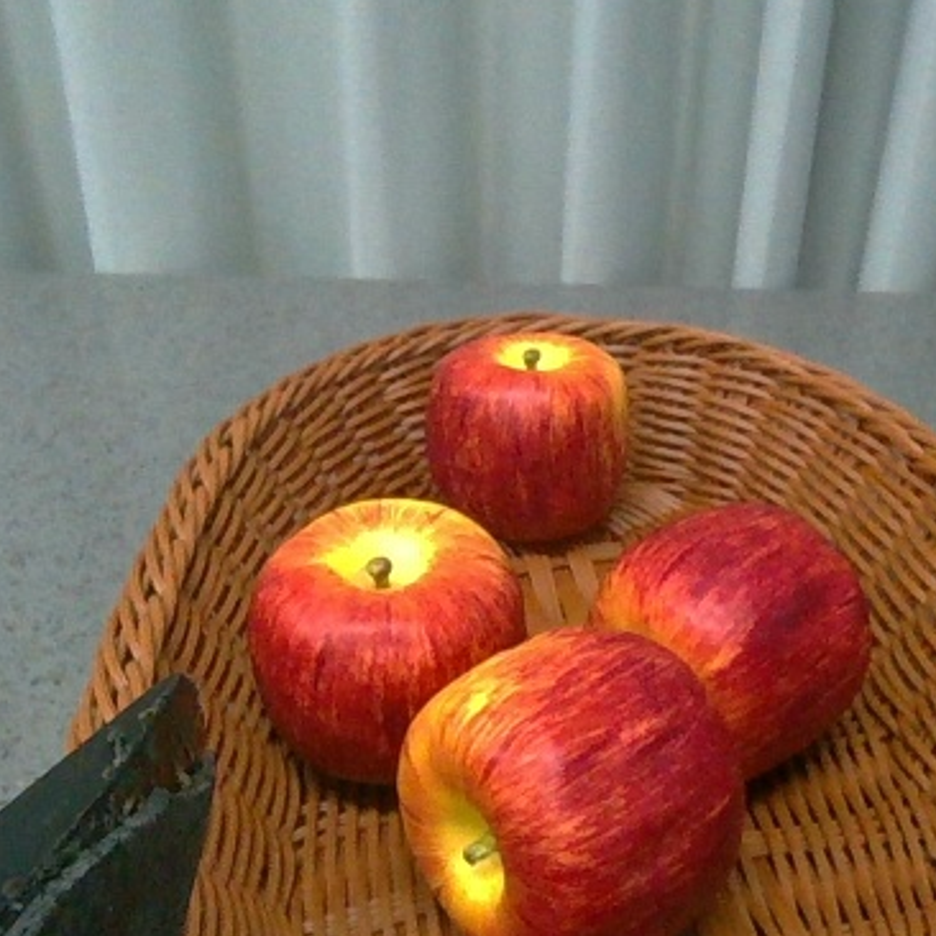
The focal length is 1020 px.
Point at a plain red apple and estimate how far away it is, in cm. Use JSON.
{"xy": [569, 788], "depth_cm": 19.2}
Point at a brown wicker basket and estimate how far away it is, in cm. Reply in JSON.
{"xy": [898, 924], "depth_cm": 23.5}
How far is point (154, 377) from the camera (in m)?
0.51
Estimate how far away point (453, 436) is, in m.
0.33
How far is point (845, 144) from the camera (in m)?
0.62
